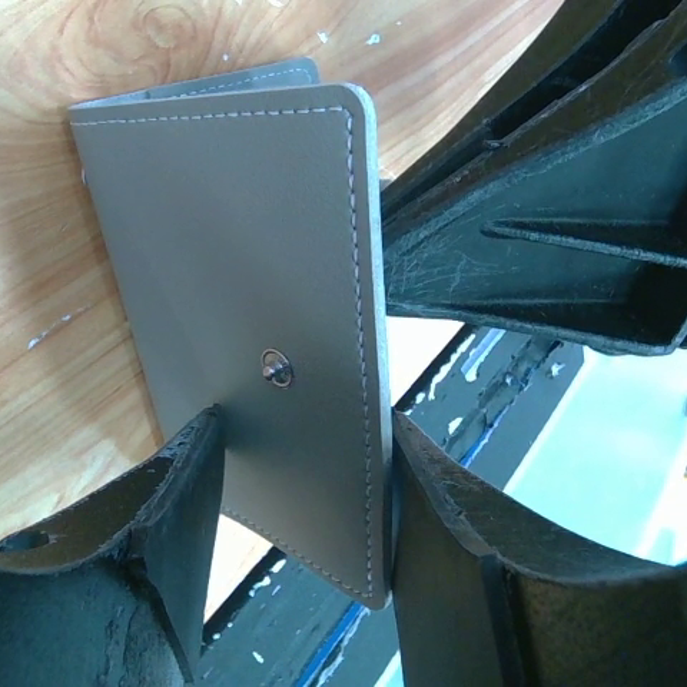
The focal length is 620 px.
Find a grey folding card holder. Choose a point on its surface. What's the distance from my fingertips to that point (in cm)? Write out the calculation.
Where the fingertips would meet: at (303, 422), depth ~ 14.9 cm
Grey folding card holder: at (232, 156), depth ~ 11.0 cm
Forward = object depth - fingertip depth = 11.0 - 14.9 = -3.9 cm
Right of the fingertips ~ -1.2 cm
Down from the fingertips ~ -5.2 cm
Total distance = sqrt(forward**2 + right**2 + down**2) = sqrt((-3.9)**2 + (-1.2)**2 + (-5.2)**2) = 6.6 cm
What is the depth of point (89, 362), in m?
0.157
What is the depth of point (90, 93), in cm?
14.2
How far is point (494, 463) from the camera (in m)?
0.354
